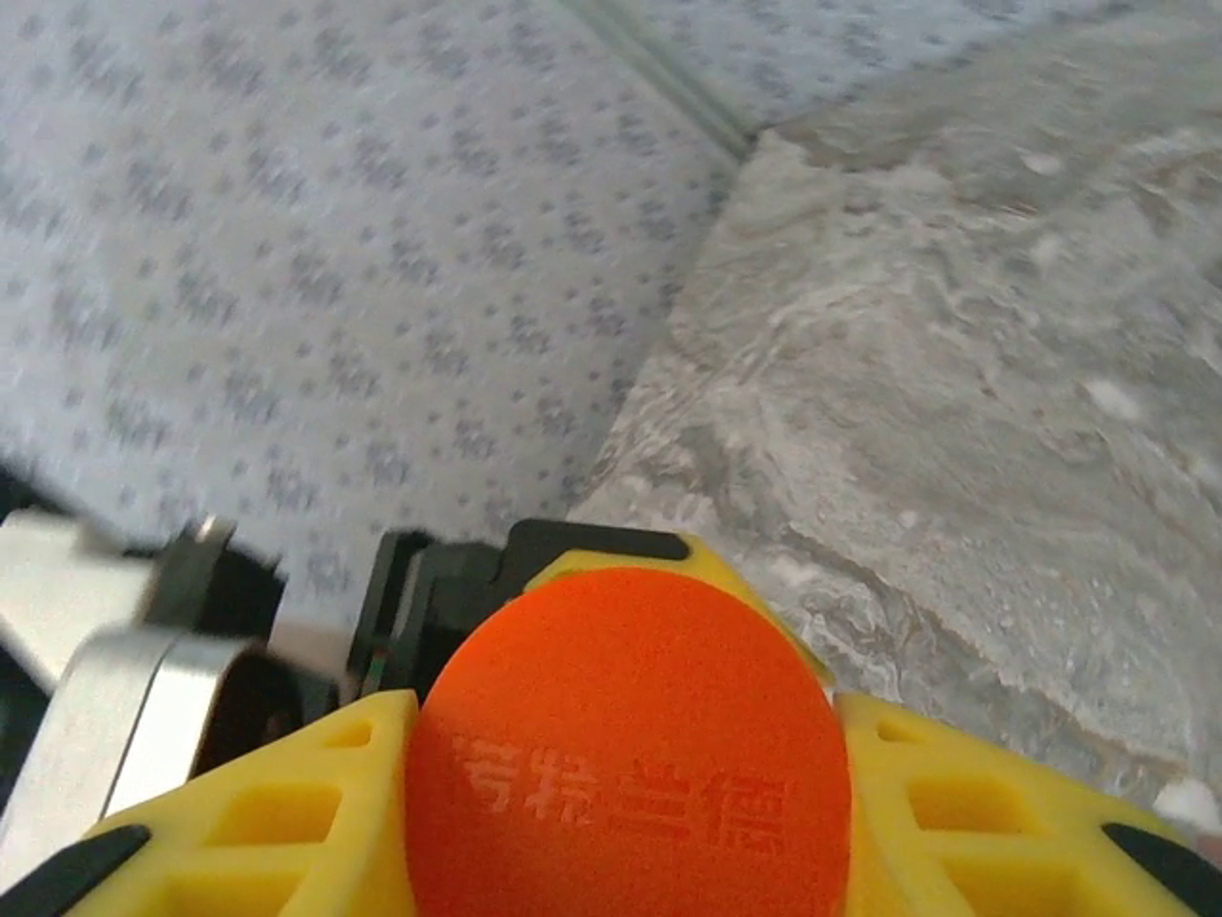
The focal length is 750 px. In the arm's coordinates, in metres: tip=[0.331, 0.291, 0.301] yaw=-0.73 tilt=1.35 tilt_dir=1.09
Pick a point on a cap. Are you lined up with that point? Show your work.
Cap: at (621, 755)
Spot straight below the gripper: (622, 741)
Error right in the picture ≈ 0.014 m
Error up in the picture ≈ -0.009 m
Picture right, in the arm's axes = (cos(yaw), sin(yaw)) = (cos(-0.73), sin(-0.73)) = (0.745, -0.667)
Picture up, in the arm's axes = (-sin(yaw), cos(yaw)) = (0.667, 0.745)
Move = error right × picture right + error up × picture up = 0.014 × (0.745, -0.667) + (-0.009) × (0.667, 0.745) = (0.004, -0.016) m
New position = tip + move = (0.331, 0.291) + (0.004, -0.016) = (0.335, 0.275) m
Length of the move = √(0.004² + (-0.016)²) = 0.016 m
Lined up (within 0.02 m)? 0.016 < 0.02, so yes
